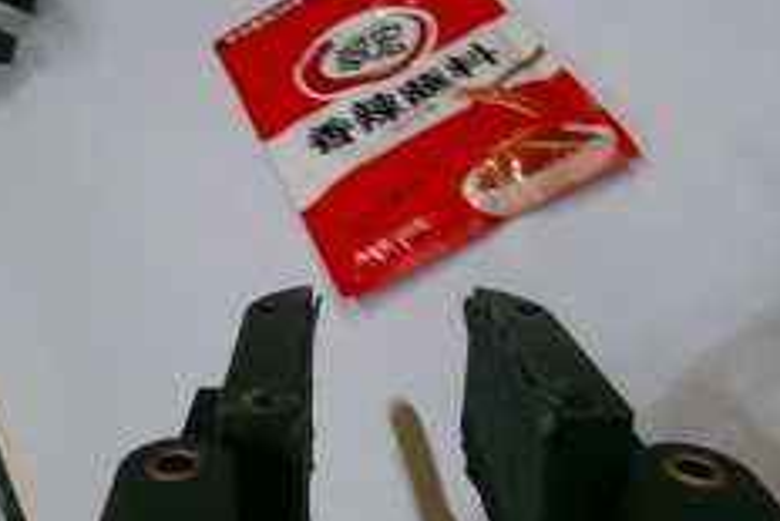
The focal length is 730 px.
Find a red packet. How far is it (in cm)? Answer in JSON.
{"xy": [432, 126], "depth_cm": 37.5}
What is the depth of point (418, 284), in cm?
35.0
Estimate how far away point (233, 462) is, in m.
0.070
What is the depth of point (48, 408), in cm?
37.6
